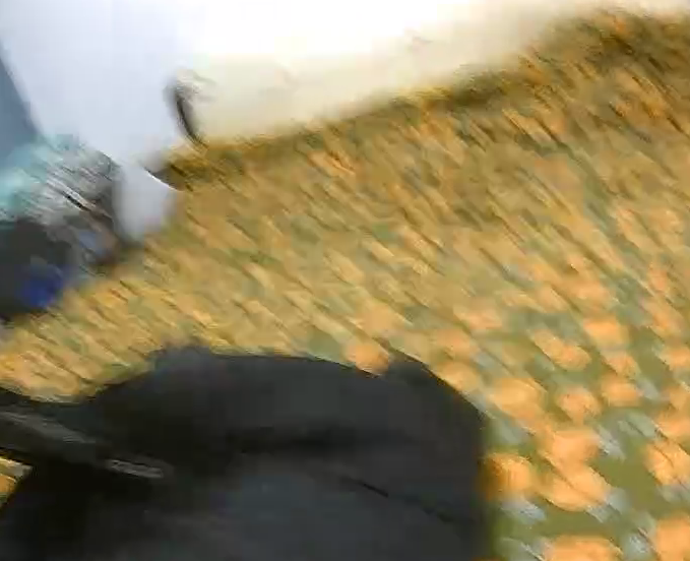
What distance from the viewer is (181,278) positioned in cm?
135.8

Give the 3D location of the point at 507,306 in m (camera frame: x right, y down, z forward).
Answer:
(0.196, 0.023, 0.733)

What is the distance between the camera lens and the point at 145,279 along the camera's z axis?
4.734 feet

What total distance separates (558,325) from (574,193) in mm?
537

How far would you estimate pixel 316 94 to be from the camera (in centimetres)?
173.8

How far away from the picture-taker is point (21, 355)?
1174 millimetres

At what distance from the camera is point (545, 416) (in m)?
0.517

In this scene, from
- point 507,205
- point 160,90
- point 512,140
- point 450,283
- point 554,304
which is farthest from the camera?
point 160,90

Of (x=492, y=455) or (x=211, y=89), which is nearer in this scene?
(x=492, y=455)

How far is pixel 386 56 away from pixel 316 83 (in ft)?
0.731

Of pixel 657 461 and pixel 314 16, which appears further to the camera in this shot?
pixel 314 16

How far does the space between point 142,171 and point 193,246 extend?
924 mm

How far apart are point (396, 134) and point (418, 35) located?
0.320m

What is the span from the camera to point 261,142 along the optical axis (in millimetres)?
1766

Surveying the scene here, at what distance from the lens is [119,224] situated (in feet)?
8.095

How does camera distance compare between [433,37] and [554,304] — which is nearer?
[554,304]

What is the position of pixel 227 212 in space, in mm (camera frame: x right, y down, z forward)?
(-313, -186, 1683)

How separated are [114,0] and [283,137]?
0.938 m

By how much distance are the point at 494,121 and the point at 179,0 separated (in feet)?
3.830

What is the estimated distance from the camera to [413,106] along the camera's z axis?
1.575 metres

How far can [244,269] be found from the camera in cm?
126.5

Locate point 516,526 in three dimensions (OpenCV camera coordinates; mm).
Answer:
(125, 157, 394)

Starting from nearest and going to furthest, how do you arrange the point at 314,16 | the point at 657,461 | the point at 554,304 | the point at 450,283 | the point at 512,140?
the point at 657,461
the point at 554,304
the point at 450,283
the point at 512,140
the point at 314,16
